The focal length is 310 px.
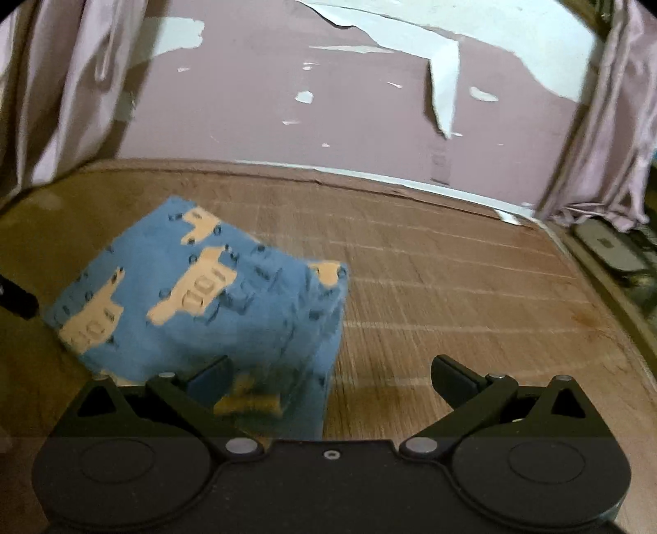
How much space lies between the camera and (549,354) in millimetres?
269

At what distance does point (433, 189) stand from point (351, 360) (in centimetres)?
45.6

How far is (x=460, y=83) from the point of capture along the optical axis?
1.452 feet

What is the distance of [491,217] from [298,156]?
1.260 feet

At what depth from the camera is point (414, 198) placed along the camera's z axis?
0.501m

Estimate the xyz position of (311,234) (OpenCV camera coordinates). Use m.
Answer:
(-0.026, -0.058, 0.353)

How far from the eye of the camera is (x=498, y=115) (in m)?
0.476

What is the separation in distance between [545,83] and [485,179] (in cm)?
27.7

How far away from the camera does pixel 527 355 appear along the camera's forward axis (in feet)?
0.866

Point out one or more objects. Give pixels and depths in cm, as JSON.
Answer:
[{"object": "peeling mauve wall", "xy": [349, 103], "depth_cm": 47.5}]

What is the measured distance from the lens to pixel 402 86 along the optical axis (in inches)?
17.82

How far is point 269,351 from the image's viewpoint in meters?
0.208

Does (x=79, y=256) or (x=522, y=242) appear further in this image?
(x=522, y=242)

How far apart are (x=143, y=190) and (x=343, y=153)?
35.8cm

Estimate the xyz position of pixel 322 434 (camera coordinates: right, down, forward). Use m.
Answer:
(-0.007, 0.094, 0.176)

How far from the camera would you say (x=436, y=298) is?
1.006 feet

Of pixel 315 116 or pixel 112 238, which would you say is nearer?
pixel 112 238

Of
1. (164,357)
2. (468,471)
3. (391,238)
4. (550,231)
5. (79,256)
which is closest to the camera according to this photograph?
(468,471)
